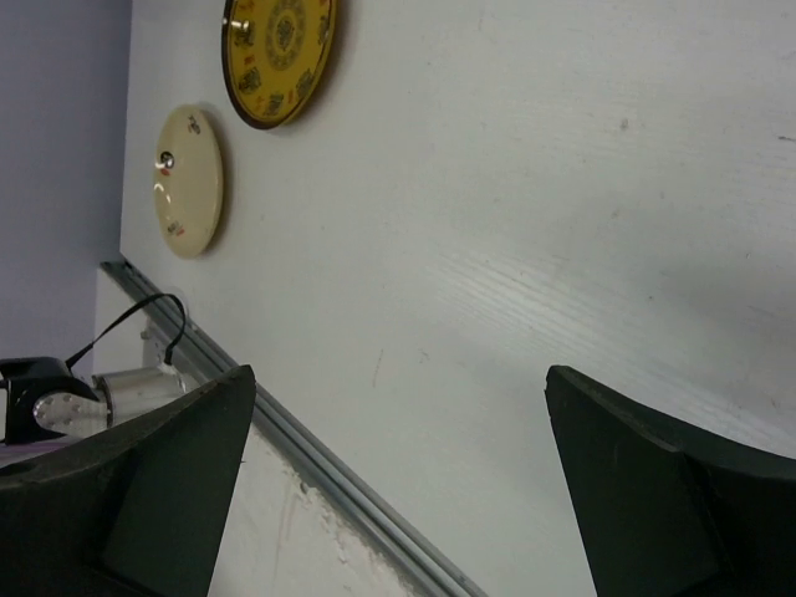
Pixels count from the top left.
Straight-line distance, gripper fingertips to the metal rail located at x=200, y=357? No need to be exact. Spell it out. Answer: four hundred twenty-four millimetres
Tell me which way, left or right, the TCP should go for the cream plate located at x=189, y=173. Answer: left
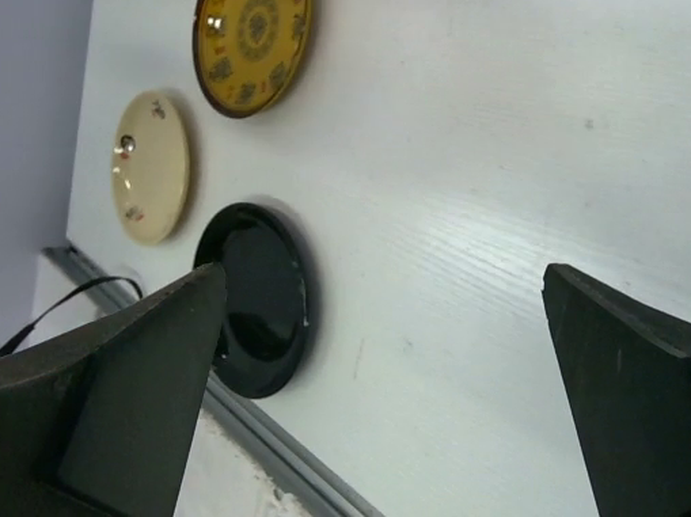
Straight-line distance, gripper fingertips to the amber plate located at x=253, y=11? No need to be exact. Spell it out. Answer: three hundred forty-three millimetres
